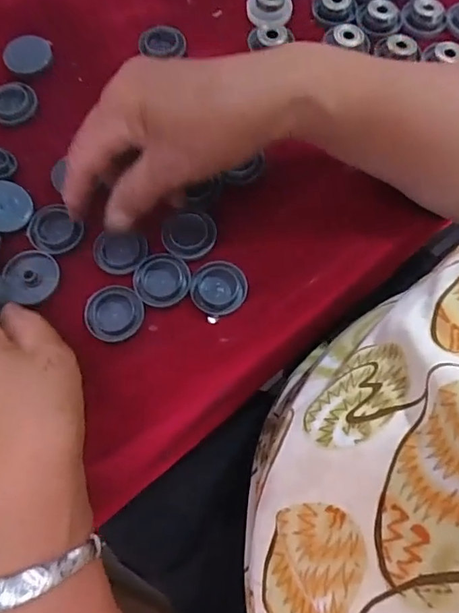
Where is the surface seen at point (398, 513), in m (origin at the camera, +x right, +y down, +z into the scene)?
(0.058, 0.071, 0.171)

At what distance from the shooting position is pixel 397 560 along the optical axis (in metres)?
0.159

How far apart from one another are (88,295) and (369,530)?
19.7 cm

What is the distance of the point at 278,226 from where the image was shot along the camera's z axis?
30.5cm

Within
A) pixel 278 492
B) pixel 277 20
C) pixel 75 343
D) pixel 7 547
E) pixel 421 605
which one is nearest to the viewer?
pixel 421 605

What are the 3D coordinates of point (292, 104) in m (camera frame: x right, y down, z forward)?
(0.030, -0.097, 0.234)

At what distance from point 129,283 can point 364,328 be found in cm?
14.7

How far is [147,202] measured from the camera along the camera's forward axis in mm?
266

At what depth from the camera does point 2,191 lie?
308 millimetres

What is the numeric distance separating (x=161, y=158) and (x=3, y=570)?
19.0 cm

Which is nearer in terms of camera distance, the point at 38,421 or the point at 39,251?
the point at 38,421

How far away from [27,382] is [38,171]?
0.180 meters

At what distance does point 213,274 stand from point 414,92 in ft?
0.475

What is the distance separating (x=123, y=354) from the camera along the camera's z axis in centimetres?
28.0

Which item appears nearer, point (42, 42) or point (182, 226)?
point (182, 226)

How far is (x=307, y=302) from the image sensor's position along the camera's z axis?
0.960ft

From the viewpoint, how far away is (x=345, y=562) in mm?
170

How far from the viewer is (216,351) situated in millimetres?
283

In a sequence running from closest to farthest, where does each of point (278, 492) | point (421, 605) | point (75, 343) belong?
point (421, 605) < point (278, 492) < point (75, 343)

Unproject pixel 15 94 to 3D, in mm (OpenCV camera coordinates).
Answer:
(-151, -150, 344)

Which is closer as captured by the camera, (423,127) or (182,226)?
(423,127)

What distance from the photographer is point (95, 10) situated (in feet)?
1.263
